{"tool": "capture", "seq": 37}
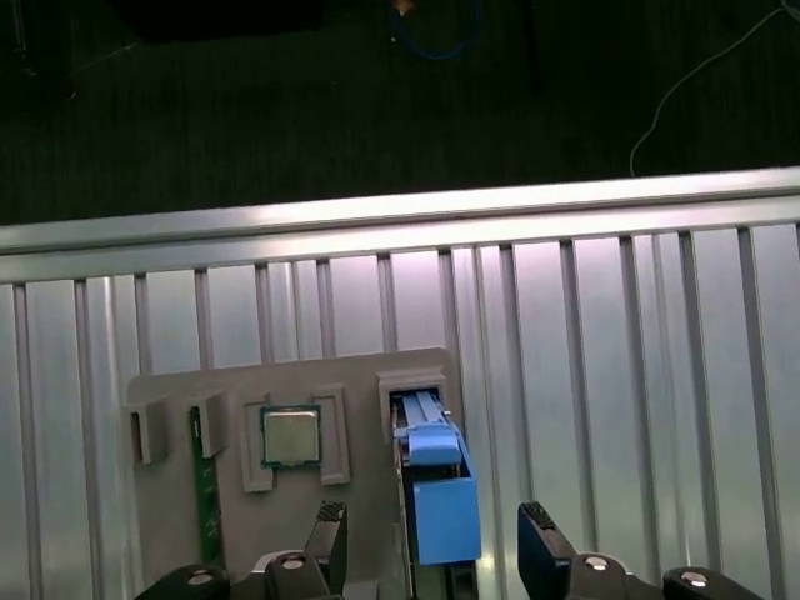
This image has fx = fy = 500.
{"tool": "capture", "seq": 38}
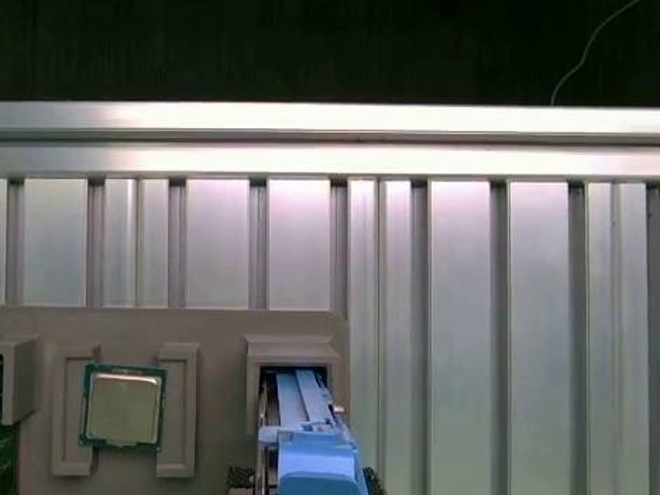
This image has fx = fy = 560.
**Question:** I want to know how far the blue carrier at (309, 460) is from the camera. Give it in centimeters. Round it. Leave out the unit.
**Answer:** 12

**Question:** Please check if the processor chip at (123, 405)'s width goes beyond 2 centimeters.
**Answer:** Yep

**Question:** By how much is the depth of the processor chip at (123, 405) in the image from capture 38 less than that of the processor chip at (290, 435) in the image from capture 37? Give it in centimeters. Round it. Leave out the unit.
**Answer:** 4

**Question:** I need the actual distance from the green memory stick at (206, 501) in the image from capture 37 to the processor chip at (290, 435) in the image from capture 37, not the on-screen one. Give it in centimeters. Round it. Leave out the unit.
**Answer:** 6

